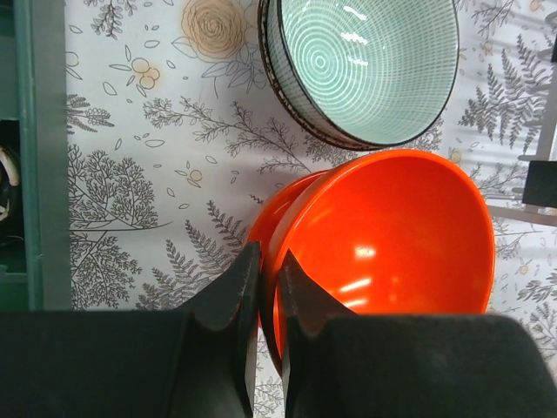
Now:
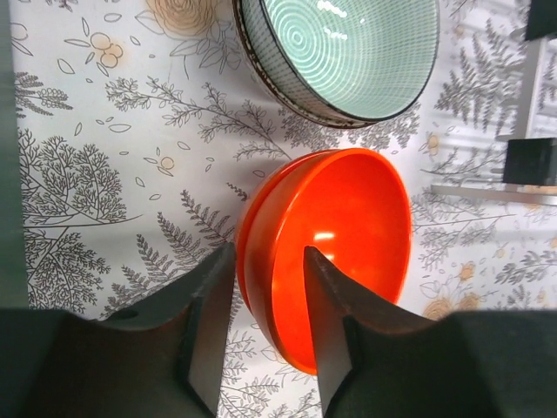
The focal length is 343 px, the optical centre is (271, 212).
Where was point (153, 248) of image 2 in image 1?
[180, 253]
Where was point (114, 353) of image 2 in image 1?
on the gripper
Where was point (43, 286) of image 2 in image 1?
[84, 282]
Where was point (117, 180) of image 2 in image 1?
[151, 190]
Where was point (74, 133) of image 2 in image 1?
[114, 148]
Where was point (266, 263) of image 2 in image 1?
moved
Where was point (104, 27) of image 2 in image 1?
[144, 53]
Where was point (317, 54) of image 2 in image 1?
[339, 76]
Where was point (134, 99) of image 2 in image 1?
[168, 117]
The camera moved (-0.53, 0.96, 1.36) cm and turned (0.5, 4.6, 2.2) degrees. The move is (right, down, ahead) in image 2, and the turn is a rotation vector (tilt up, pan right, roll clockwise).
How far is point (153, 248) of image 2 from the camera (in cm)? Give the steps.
In image 1: (180, 253)
Lens distortion: small
Without the rotation = (180, 253) rotated by (-0.5, -4.6, -2.2) degrees = (151, 261)
Shift in y = 261 − 248 = 13 px
Pixels from centre = 261 − 212 = 49 px
Depth = (focal length × move down − pixels from centre × move ahead) ÷ shift = (343 × 0.96 − 49 × 1.36) ÷ 13 = (329.28 − 66.64) ÷ 13 = 262.64 ÷ 13 = 20.2 cm
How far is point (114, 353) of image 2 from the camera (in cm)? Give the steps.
In image 1: it moves with the camera, so can't triangulate
Estimated depth ≈ 4.5 cm
